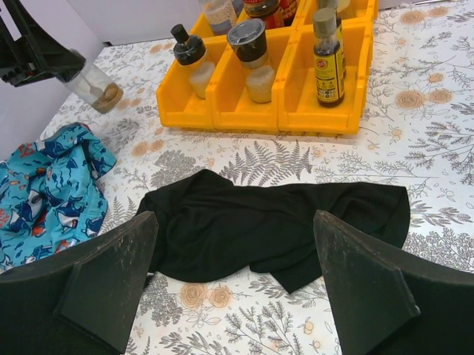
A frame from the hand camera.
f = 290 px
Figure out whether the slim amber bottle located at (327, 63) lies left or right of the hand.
right
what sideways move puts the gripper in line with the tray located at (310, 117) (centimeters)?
11.0 cm to the right
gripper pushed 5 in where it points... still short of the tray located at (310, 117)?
yes
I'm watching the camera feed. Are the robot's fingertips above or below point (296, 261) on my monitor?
above
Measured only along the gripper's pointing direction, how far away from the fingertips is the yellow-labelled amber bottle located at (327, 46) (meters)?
0.315 m
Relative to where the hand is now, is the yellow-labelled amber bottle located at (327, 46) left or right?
right
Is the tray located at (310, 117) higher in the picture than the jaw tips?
yes
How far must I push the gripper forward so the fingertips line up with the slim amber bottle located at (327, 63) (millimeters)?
313 mm
